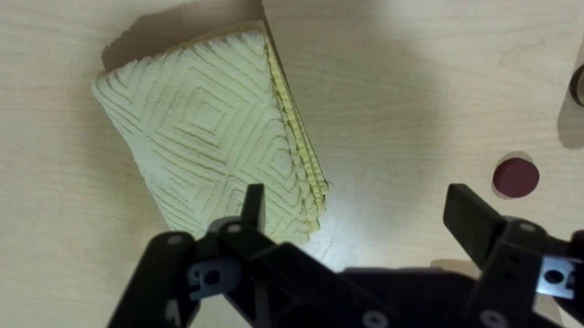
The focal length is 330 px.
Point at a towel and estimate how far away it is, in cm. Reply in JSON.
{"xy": [200, 136], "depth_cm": 28.7}
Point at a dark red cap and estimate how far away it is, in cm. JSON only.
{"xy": [515, 178], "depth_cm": 33.7}
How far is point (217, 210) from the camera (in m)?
0.316
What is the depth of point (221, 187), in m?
0.308
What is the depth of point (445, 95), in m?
0.324
